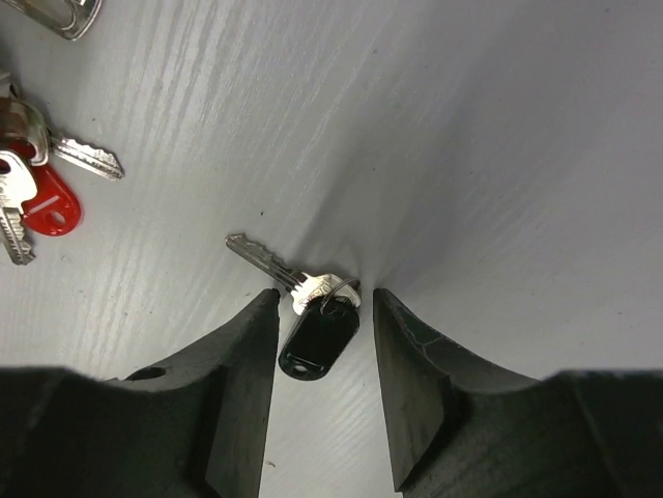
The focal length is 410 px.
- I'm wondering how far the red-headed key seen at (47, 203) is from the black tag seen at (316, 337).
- 103 mm
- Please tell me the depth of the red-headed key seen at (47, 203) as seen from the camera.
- 135 mm
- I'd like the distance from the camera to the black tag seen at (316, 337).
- 151 mm
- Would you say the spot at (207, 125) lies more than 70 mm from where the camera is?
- yes
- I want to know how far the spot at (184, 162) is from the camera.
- 128 mm
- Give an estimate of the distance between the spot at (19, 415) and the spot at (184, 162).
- 107 mm
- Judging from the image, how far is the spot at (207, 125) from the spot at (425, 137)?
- 65 mm
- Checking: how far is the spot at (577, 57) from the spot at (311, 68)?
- 71 mm
